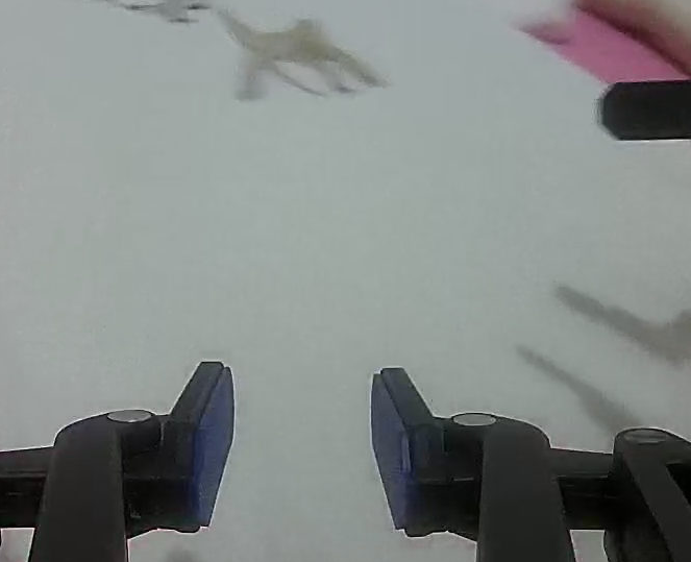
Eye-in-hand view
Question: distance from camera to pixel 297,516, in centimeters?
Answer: 21.1

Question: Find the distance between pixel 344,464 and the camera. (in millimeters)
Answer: 228

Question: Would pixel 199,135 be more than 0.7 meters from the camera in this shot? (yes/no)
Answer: no

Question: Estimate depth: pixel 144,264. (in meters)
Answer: 0.266

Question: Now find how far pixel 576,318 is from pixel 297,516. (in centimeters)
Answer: 15.1

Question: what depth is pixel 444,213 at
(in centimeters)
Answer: 33.8

